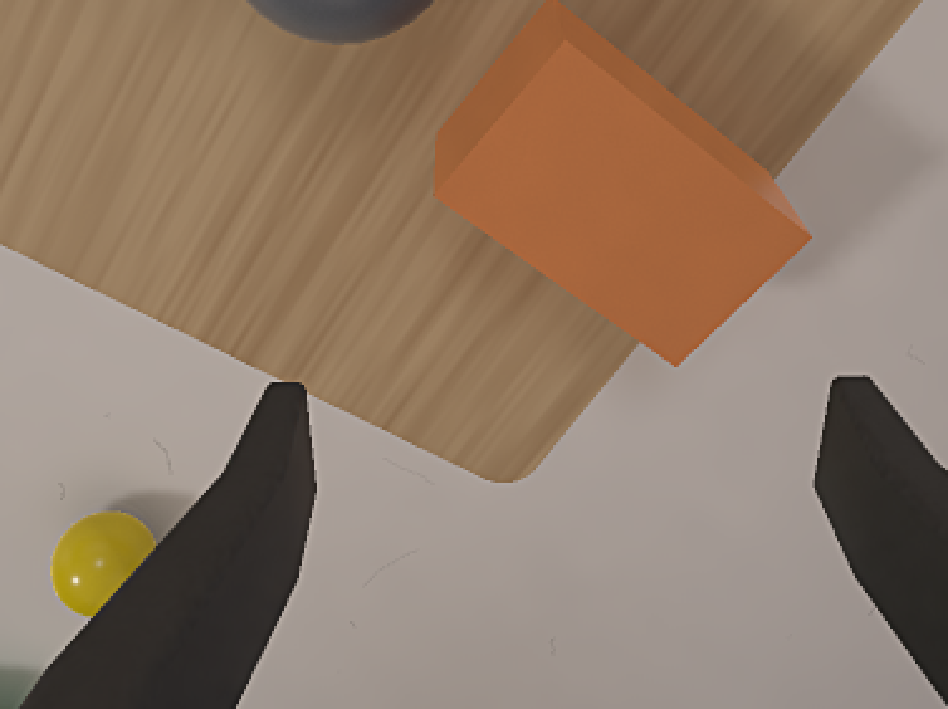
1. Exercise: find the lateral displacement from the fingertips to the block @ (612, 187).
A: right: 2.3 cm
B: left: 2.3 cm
A
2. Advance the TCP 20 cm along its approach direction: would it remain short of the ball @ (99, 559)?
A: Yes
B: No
B
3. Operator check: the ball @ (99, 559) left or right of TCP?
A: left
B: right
A
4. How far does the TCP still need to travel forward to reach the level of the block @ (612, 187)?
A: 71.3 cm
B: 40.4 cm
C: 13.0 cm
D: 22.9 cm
C
